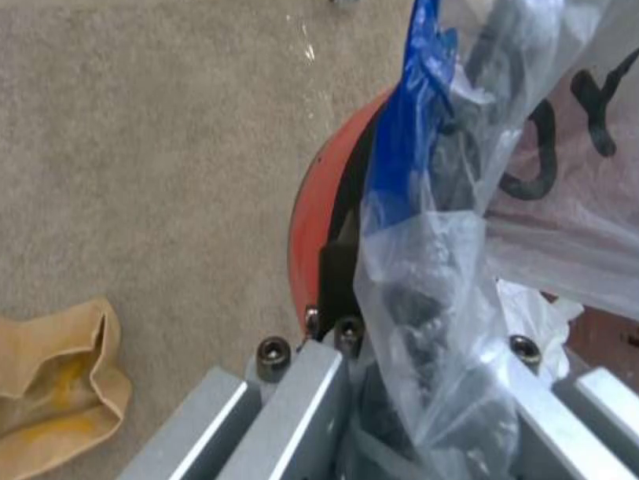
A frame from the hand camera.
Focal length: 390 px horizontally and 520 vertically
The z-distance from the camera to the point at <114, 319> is thirty-nine centimetres.
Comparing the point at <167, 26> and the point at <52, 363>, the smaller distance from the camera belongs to the point at <52, 363>.
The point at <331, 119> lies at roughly fifty-six centimetres from the camera.
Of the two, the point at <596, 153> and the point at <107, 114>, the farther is the point at <107, 114>.
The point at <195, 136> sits forty-nine centimetres from the camera.
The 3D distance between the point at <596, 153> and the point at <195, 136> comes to forty-five centimetres.
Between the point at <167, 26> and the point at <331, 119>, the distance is twenty-four centimetres.
